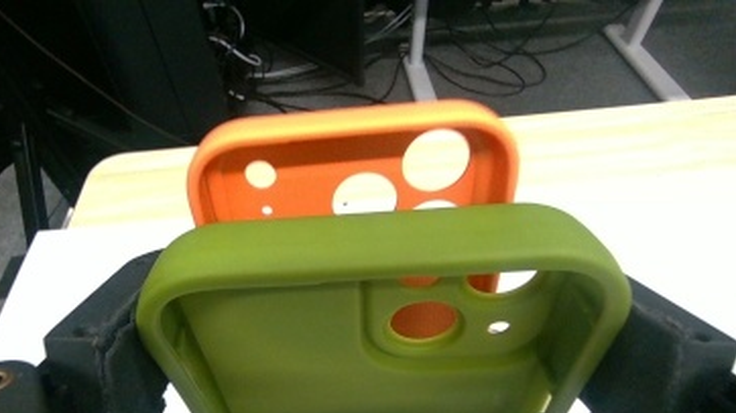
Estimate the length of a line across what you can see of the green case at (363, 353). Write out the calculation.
True span: about 7.4 cm
Endpoints: (160, 364), (610, 340)
Span in pixels = sqrt((610 - 160)^2 + (364 - 340)^2) = 451 px
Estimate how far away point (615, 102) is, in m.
1.345
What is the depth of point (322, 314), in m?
0.076
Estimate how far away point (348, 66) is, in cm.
131.4
